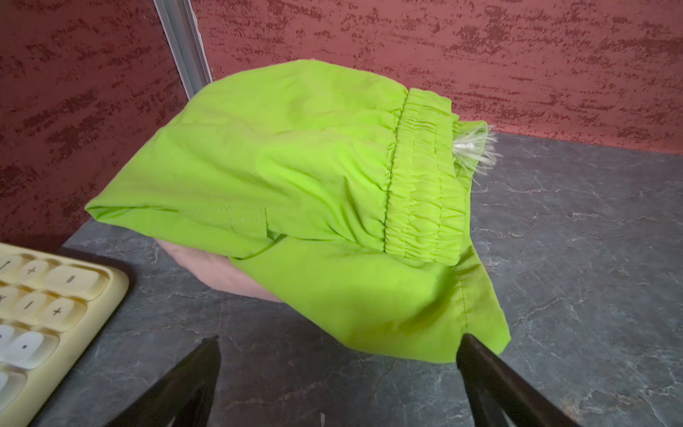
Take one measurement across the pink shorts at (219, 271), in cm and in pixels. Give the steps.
Real size ≈ 2.5 cm
Edge pixels: (214, 289), (224, 256)
Size in the image = √((224 - 214)² + (289 - 256)²) = 34 px
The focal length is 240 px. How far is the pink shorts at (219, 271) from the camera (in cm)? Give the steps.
Distance = focal length · real size / size in the image = 240 · 2.5 / 34 = 17.6 cm
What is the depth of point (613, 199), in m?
0.298
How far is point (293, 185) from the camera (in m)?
0.158
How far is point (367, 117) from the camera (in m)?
0.215
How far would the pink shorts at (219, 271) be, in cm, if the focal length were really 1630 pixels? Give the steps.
Distance = focal length · real size / size in the image = 1630 · 2.5 / 34 = 119.9 cm
